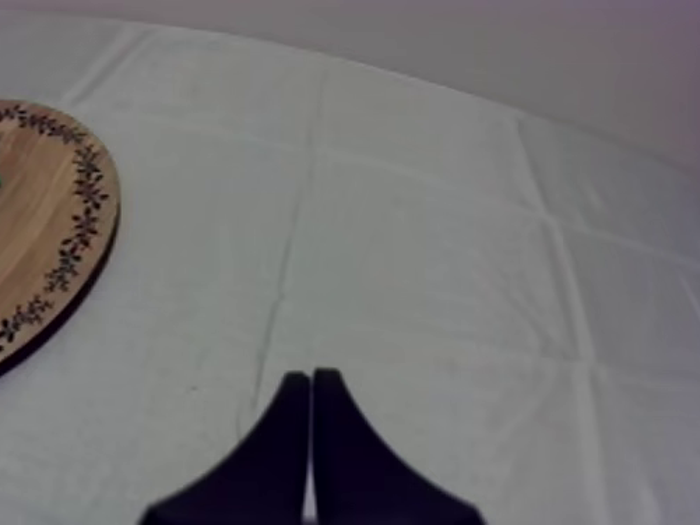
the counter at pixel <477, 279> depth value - 15.8 inches
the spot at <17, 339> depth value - 10.2 inches
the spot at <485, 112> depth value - 23.5 inches
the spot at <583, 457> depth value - 12.2 inches
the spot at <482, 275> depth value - 16.0 inches
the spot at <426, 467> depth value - 11.3 inches
